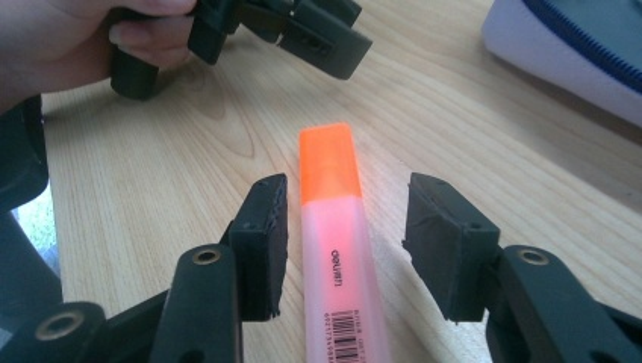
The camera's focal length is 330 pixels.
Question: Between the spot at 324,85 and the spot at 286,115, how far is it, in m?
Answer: 0.031 metres.

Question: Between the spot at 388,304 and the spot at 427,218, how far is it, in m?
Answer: 0.045 metres.

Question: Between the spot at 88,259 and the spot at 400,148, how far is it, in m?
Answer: 0.150 metres.

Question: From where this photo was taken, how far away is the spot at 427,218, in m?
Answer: 0.084 metres.

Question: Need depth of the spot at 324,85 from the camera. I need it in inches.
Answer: 7.6 inches.

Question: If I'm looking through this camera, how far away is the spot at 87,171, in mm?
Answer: 182 millimetres.

